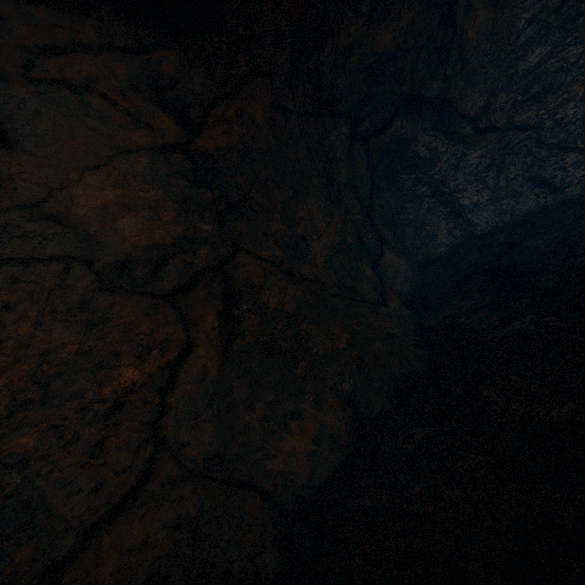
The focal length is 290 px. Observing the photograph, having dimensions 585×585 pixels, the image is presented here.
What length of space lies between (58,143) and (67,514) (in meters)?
2.94

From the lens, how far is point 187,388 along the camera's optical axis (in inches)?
107

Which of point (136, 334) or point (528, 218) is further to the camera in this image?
point (528, 218)

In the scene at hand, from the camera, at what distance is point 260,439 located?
286 cm

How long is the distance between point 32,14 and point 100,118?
765 mm

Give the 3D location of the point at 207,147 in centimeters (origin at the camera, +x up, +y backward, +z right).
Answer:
(188, -379, -111)

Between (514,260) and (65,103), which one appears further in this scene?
(514,260)

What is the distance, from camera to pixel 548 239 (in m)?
4.66

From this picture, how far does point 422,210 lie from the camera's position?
7.48m

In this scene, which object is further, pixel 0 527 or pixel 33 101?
pixel 33 101

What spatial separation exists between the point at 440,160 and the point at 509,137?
4.21 feet

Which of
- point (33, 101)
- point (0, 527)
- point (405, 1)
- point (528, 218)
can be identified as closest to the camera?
point (0, 527)

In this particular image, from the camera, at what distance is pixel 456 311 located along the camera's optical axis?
440cm

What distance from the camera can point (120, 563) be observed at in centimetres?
185

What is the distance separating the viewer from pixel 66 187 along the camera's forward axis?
2.69 m

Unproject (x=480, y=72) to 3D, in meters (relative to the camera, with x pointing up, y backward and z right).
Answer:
(4.14, -5.51, 3.54)

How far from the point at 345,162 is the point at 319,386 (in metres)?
4.32

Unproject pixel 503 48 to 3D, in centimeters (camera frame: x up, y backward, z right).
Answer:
(440, -528, 380)

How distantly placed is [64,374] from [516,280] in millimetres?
5287

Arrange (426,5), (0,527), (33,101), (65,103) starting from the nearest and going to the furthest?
(0,527) → (33,101) → (65,103) → (426,5)

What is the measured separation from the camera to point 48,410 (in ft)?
6.89

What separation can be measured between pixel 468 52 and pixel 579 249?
4160 mm

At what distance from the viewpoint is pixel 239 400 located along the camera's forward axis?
9.89 ft
